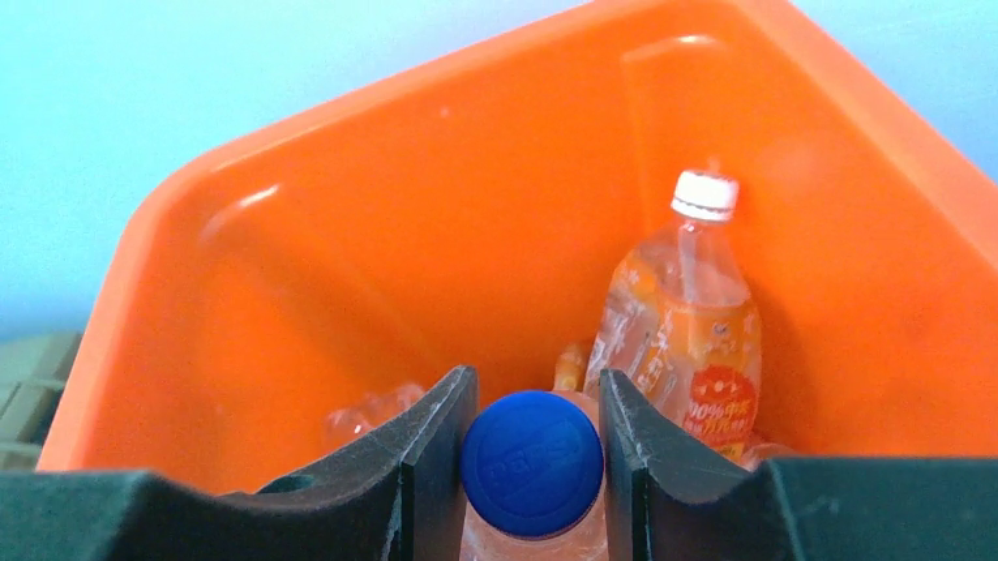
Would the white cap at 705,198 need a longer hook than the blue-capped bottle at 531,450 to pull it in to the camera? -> Yes.
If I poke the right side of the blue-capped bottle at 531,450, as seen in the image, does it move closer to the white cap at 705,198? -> No.
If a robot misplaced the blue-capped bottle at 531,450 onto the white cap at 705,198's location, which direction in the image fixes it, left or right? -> Left.
